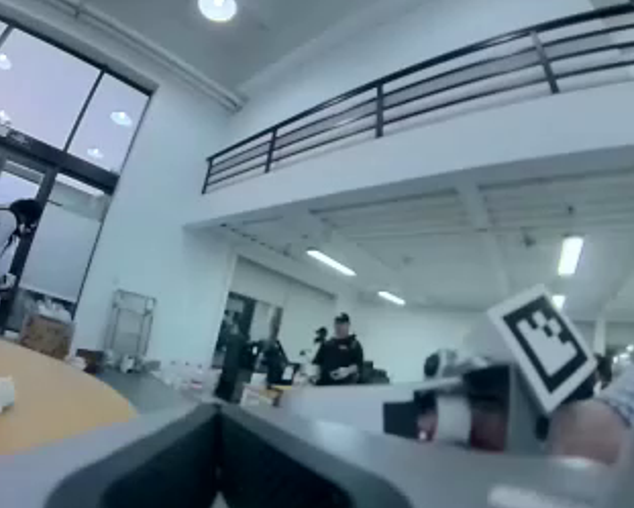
100 cm: is point (41,315) farther than that from the camera? Answer yes or no.

yes

What's the camera's distance to point (453,76)? Give it in centimeters. No need to be exact.

From where the picture was taken, point (453,76) is about 234 cm away.

what is distance between point (425,72) and point (41,315)
Give it in centimeters. No need to be exact.

Straight-line distance, point (425,72) to point (41,315): 428 cm.

Please verify whether the lens is less than 1000 cm from point (388,349). Answer yes or no.

yes

Please estimate how far point (188,35) lies from point (453,76). Give it in centimeters. No need to be exact.

Taking depth into account, point (188,35) and point (453,76) are 353 cm apart.

